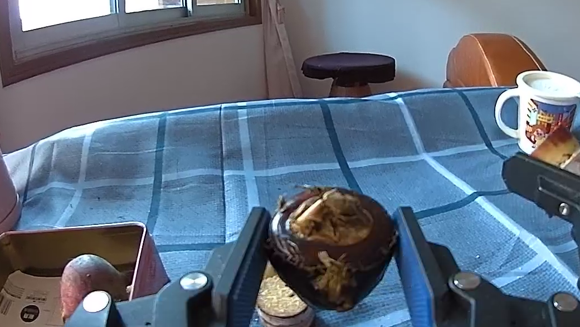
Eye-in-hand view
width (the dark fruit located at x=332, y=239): 3.9 centimeters.
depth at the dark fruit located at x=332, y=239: 9.8 centimeters.
